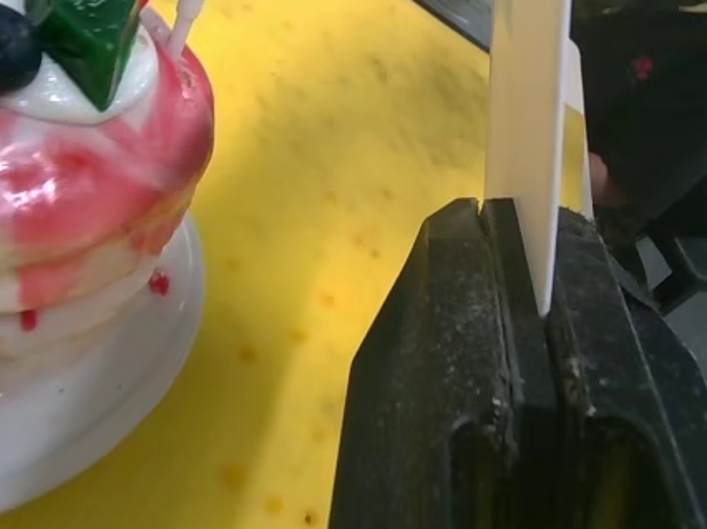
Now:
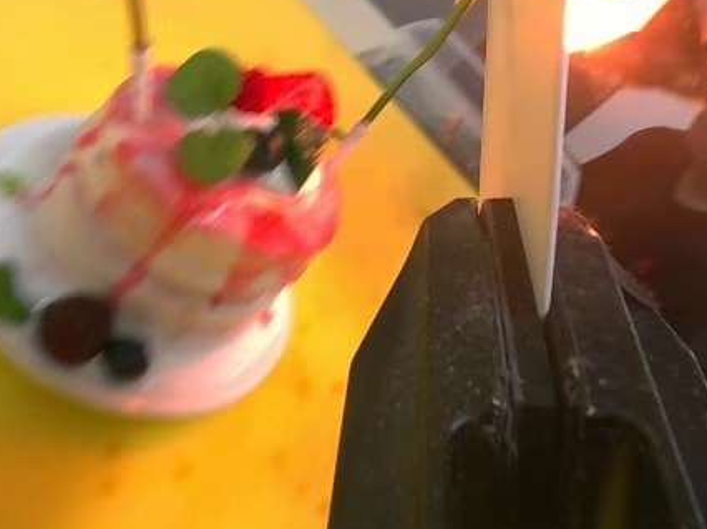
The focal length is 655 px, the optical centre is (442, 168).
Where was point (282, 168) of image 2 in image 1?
[53, 68]
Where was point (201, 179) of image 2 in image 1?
out of view
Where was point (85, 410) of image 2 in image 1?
out of view
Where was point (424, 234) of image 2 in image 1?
on the gripper
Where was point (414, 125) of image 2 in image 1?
out of view
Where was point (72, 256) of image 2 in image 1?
out of view
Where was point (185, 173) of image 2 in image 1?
out of view
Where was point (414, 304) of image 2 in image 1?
on the gripper
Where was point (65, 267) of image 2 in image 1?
out of view
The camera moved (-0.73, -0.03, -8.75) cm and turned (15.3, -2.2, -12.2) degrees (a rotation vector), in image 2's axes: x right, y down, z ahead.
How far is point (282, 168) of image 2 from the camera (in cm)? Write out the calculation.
In image 1: (53, 68)
Lens distortion: small
Without the rotation = (53, 68) rotated by (-15.3, 2.2, 12.2) degrees = (104, 169)
Disparity in x = 104 − 282 = -178 px
Pixels from centre = 104 − 442 = -338 px
Depth = (focal length × move right − pixels from centre × move ahead) ÷ disparity = (655 × (-0.73) − (-338) × (-8.75)) ÷ (-178) = (-478.15 − 2957.5) ÷ (-178) = -3435.65 ÷ (-178) = 19.3 cm
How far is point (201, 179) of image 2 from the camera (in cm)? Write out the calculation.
In image 1: out of view, so can't triangulate
Depth ≈ 17.4 cm
